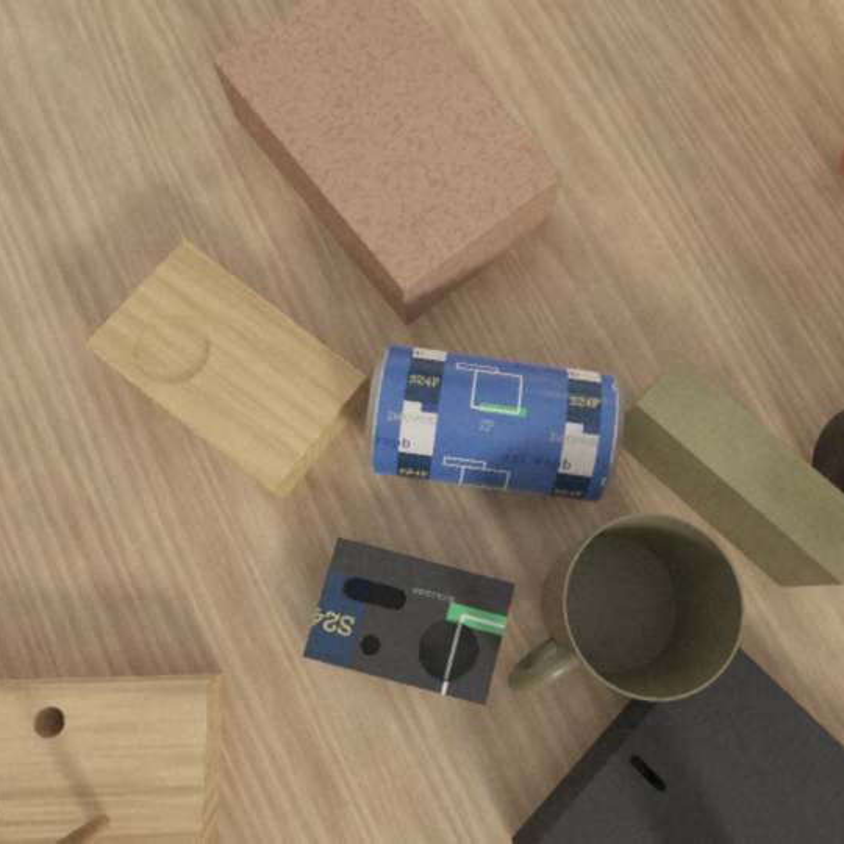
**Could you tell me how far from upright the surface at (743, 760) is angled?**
About 90 degrees

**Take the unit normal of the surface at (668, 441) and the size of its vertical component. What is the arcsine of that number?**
About 1 degree

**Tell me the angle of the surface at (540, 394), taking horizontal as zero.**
About 18 degrees

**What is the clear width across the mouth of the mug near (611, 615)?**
About 7 centimeters

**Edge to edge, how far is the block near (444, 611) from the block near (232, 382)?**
About 4 centimeters

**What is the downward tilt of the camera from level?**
About 77 degrees

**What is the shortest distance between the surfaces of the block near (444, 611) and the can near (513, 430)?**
About 4 centimeters

